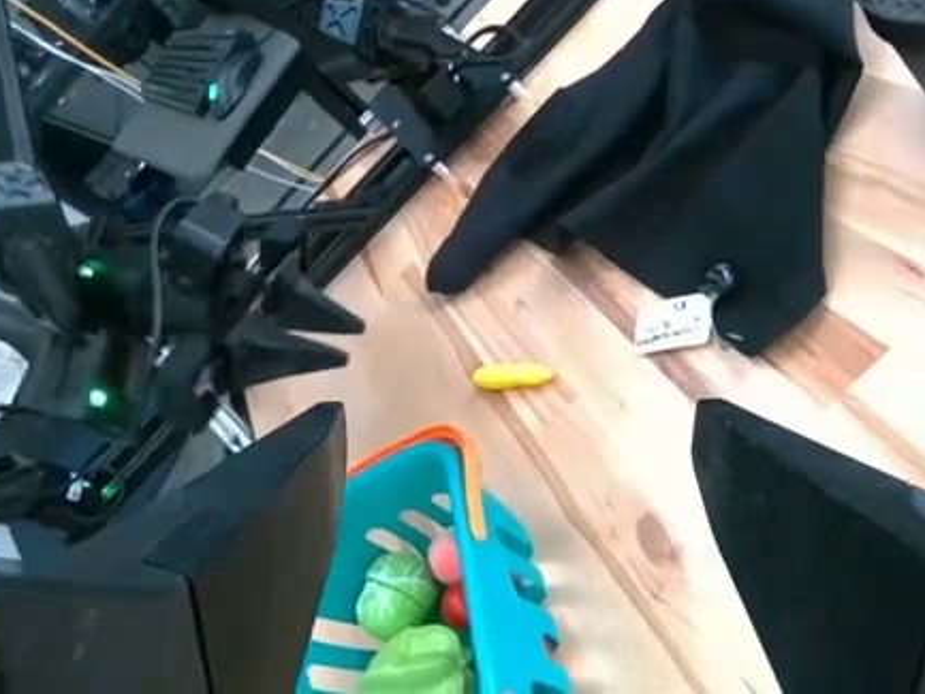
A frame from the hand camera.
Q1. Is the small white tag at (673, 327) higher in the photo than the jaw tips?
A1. Yes

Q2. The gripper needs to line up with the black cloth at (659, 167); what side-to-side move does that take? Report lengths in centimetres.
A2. Right by 12.0 centimetres

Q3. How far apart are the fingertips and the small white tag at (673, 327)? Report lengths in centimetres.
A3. 34.0 centimetres

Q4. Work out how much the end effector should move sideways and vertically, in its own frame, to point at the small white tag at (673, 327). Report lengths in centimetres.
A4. Right by 12.0 centimetres, down by 10.4 centimetres

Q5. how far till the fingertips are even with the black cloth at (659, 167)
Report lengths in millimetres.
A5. 367 millimetres

